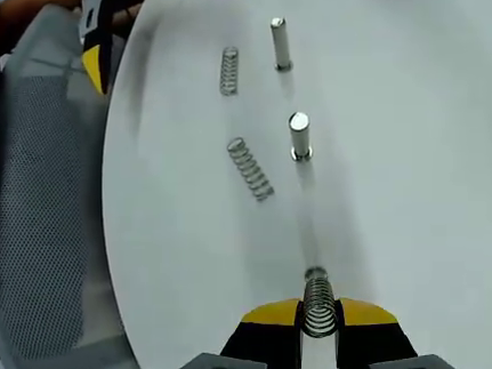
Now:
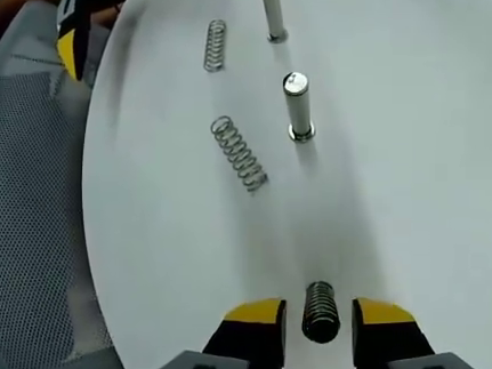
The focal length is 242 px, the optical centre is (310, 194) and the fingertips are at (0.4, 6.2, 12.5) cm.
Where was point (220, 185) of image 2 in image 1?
[231, 195]
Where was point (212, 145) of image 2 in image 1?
[226, 160]
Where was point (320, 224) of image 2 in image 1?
[315, 231]
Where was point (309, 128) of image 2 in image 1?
[308, 151]
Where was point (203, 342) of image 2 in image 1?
[220, 344]
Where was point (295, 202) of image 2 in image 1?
[296, 212]
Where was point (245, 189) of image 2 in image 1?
[254, 199]
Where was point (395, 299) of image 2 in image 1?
[379, 301]
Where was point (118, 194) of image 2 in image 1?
[138, 197]
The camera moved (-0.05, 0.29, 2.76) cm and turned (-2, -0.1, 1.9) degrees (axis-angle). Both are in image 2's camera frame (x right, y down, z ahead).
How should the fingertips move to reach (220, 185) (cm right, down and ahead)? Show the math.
Same point in image 1: (231, 195)
Lens distortion: too large to triangulate
Depth by eye ≈ 15.0 cm
Right of the camera ≈ -5.8 cm
Down from the camera ≈ -0.5 cm
Offset = (right, down, depth) − fingertips = (-5.8, -0.5, 15.0) − (0.4, 6.2, 12.5) = (-6.2, -6.7, 2.5) cm
Between the fingers? no
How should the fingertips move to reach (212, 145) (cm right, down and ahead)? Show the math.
Same point in image 1: (226, 160)
Lens distortion: too large to triangulate
Depth by eye ≈ 15.4 cm
Right of the camera ≈ -6.7 cm
Down from the camera ≈ -3.3 cm
Offset = (right, down, depth) − fingertips = (-6.7, -3.3, 15.4) − (0.4, 6.2, 12.5) = (-7.1, -9.5, 2.9) cm
Between the fingers? no
